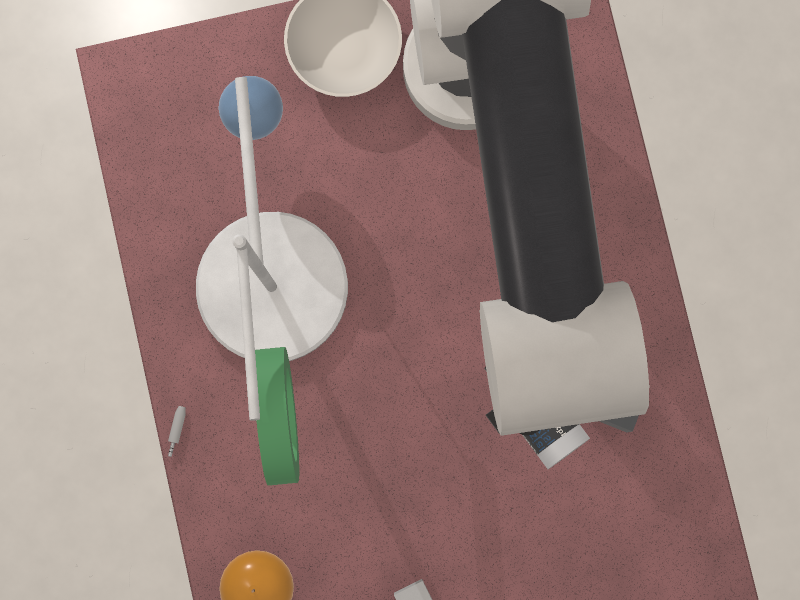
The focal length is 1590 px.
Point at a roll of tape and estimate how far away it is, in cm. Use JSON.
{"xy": [277, 417], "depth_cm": 122.7}
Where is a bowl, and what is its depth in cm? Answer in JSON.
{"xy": [342, 44], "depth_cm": 157.1}
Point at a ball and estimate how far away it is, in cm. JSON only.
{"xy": [258, 105], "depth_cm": 146.0}
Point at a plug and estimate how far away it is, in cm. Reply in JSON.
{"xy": [176, 427], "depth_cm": 152.6}
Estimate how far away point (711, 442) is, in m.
1.535
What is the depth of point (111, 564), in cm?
219.1
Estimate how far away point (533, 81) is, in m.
1.063
